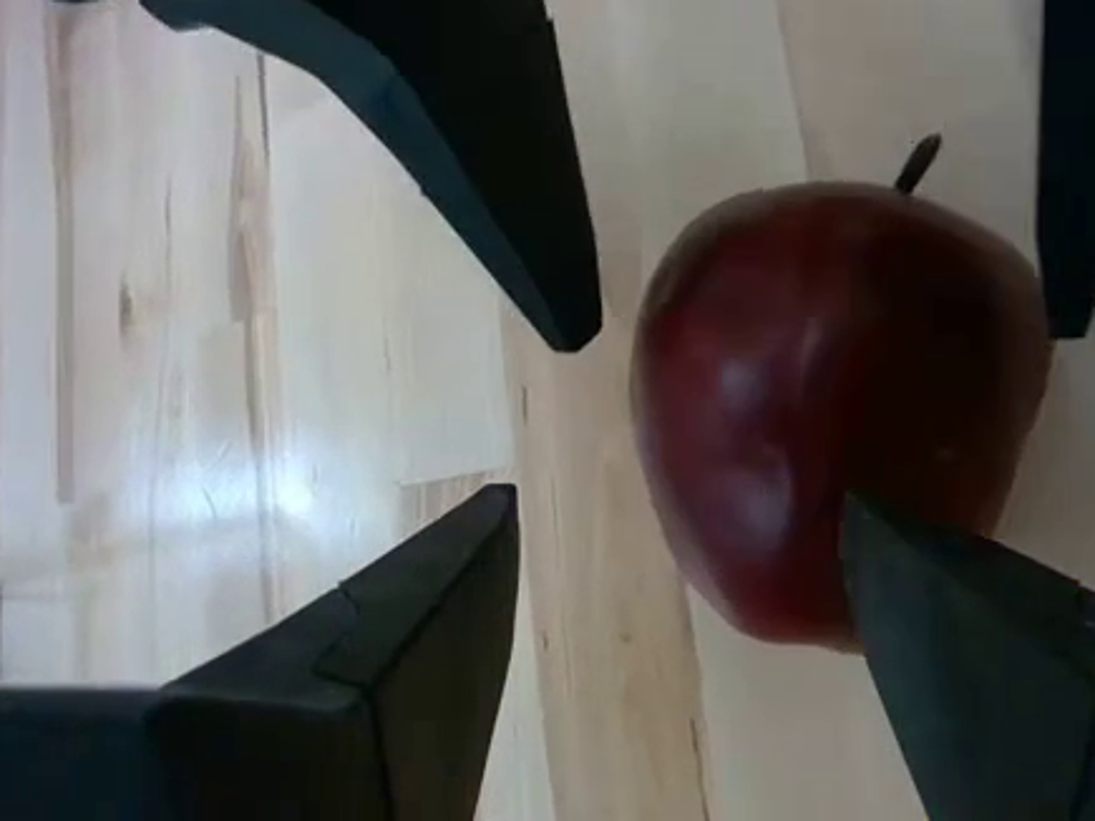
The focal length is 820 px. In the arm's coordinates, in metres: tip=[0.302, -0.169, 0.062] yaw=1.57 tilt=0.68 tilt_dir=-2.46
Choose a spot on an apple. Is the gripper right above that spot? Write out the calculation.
Apple: at (842, 406)
Where the gripper would land: (718, 516)
Offset right in the picture ≈ 0.019 m
Offset up in the picture ≈ 0.015 m
Picture right, in the arm's axes = (cos(yaw), sin(yaw)) = (cos(1.57), sin(1.57)) = (0.001, 1.000)
Picture up, in the arm's axes = (-sin(yaw), cos(yaw)) = (-1.000, 0.001)
Move = offset right * picture right + offset up * picture up = 0.019 * (0.001, 1.000) + 0.015 * (-1.000, 0.001) = (-0.015, 0.019) m
Goal = tip + move = (0.302, -0.169) + (-0.015, 0.019) = (0.287, -0.150) m
Distance to move = sqrt((-0.015)^2 + 0.019^2) = 0.024 m
Lined up (within 0.02 m)? 0.024 >= 0.02, so no
